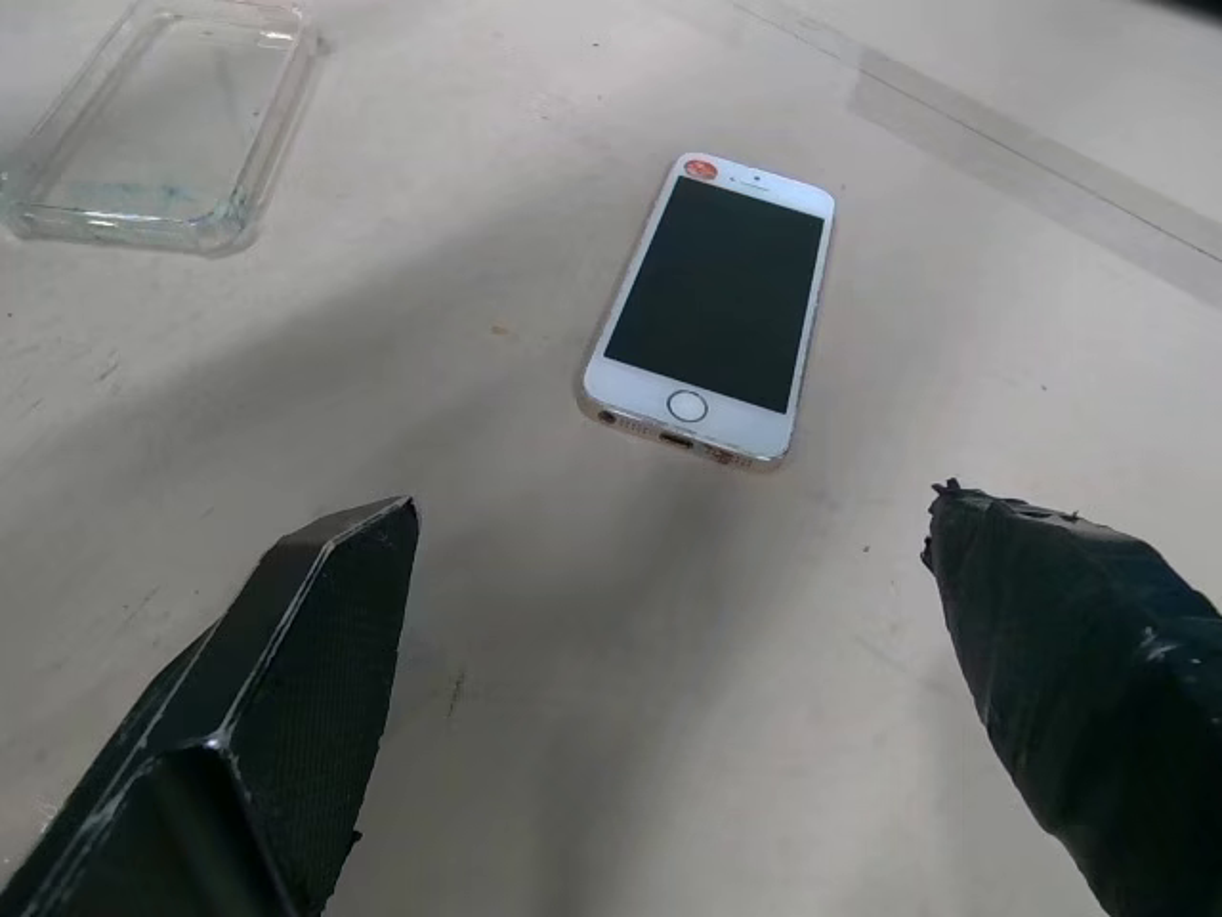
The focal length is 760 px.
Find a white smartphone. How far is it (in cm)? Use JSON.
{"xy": [697, 358], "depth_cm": 20.4}
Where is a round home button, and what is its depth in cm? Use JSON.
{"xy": [684, 405], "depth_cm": 19.5}
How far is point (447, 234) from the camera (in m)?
0.225
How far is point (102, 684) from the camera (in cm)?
13.9
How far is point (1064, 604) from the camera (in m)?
0.073
